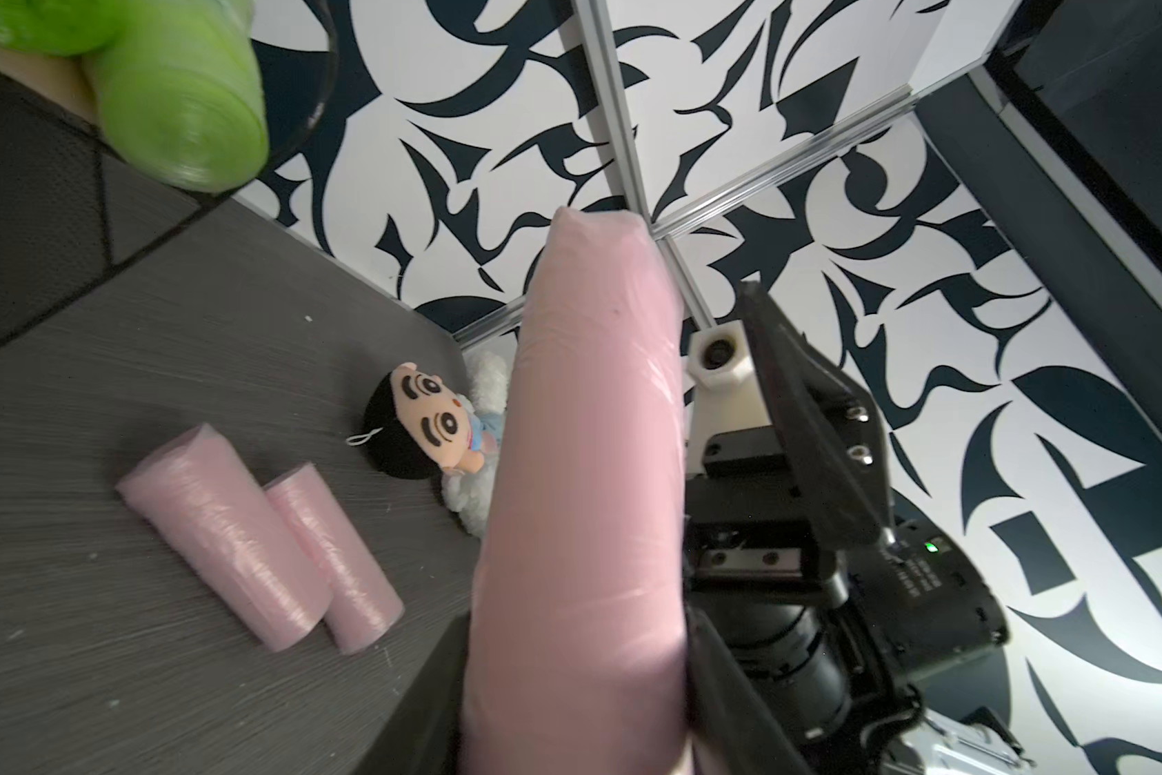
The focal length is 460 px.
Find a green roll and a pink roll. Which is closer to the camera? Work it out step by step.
Green roll: at (176, 77), depth ≈ 14.8 cm
Pink roll: at (194, 491), depth ≈ 27.4 cm
Comparison: 14.8 < 27.4
Closer to the camera: green roll
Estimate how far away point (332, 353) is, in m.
0.521
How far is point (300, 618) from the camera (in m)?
0.303
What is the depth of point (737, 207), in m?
0.880
